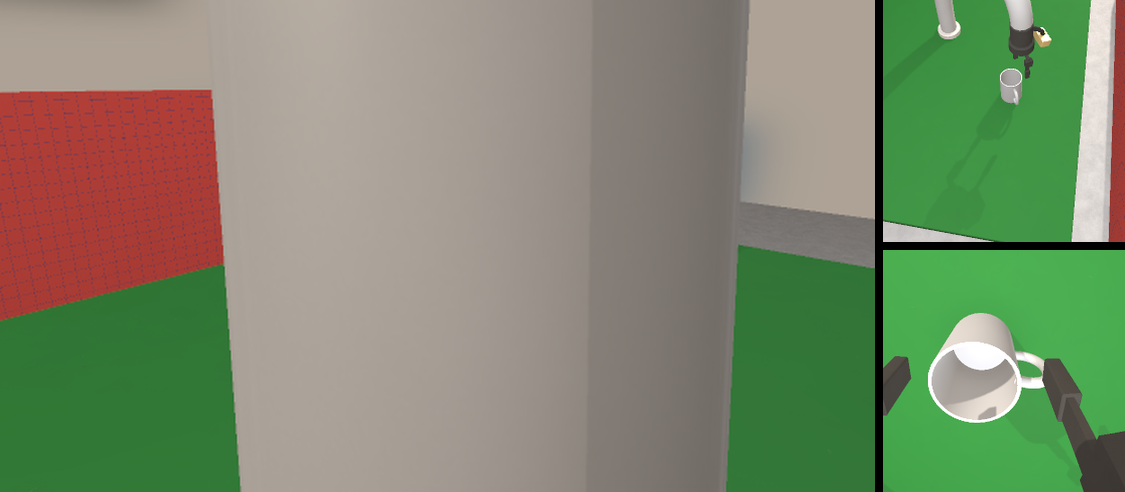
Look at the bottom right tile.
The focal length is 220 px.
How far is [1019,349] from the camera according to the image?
26.9 centimetres

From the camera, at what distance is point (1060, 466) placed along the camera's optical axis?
37.7 centimetres

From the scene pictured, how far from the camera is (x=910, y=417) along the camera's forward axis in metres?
0.314

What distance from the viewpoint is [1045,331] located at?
260mm

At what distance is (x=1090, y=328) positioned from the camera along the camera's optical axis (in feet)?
0.856

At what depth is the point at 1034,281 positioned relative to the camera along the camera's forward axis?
23.2cm

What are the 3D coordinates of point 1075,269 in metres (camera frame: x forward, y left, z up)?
(0.227, -0.085, 0.115)

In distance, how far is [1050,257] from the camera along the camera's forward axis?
22.0cm

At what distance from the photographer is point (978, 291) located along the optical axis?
235mm

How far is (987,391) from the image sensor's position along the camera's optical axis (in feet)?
0.748
